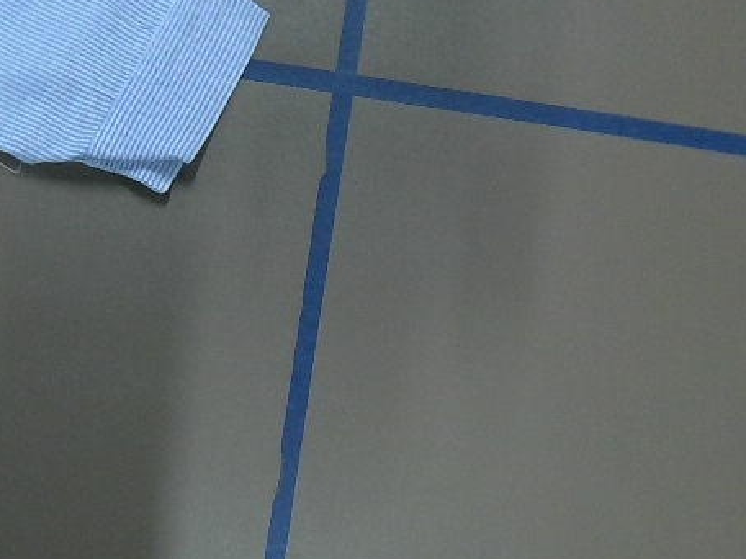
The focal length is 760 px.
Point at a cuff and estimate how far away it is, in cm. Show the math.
Location: (162, 116)
Endpoints: (141, 64), (221, 111)
Span in pixels = sqrt((221 - 141)^2 + (111 - 64)^2) = 93 px
Real span: about 4.3 cm
Depth = focal length * real span / span in pixels = 760 * 4.3 / 93 = 35.1 cm
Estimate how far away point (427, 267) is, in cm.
36.7
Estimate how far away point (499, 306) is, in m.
0.369
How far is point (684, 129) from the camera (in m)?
0.366
